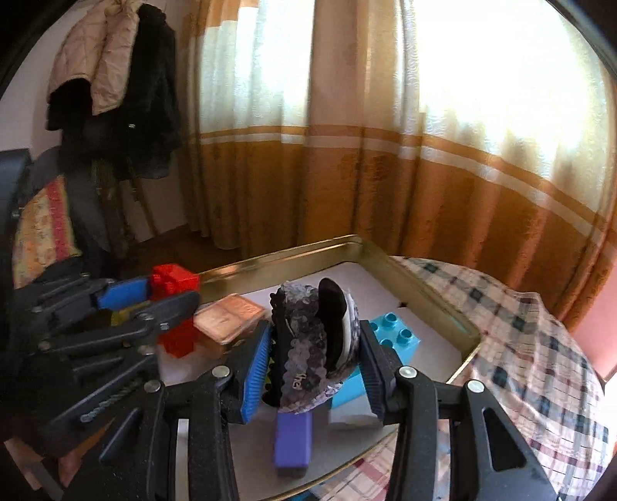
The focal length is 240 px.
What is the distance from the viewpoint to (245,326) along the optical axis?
0.603 ft

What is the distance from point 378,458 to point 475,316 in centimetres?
21.5

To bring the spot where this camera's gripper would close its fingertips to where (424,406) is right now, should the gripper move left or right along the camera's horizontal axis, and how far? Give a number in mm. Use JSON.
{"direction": "right", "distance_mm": 32}

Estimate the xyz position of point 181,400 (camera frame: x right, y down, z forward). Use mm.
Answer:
(-43, 45, 61)

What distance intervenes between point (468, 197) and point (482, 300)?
33.2 centimetres

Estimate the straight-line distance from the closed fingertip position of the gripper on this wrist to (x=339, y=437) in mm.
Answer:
87

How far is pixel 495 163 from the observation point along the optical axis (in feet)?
1.230

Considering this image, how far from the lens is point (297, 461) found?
0.091m

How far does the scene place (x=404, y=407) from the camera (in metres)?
0.060

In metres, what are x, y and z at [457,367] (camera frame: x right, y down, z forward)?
(0.136, 0.094, 0.176)

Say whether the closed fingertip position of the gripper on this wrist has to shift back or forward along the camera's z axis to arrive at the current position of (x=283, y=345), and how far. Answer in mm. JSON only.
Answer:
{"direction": "back", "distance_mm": 24}

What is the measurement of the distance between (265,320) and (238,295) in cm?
11.9

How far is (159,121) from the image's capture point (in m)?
0.756

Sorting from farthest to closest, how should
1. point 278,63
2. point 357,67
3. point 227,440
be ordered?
1. point 278,63
2. point 357,67
3. point 227,440

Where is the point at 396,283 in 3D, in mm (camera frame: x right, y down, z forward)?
(95, 19, 254)

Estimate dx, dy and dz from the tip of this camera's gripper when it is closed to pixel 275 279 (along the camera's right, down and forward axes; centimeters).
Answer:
(-4.1, -2.1, 13.5)

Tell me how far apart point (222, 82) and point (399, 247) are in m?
1.111

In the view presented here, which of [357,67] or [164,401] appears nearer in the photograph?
[164,401]

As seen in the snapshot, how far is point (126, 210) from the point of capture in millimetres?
1068

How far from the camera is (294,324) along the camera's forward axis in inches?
4.47

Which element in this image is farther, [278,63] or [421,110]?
[278,63]

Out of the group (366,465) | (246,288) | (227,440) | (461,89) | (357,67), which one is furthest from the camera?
(357,67)

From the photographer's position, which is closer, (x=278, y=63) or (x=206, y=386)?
(x=206, y=386)

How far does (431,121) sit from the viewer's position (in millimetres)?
428

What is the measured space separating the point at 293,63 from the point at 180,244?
135.2 cm

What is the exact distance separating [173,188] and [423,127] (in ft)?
5.121

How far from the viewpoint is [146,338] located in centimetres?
8.9
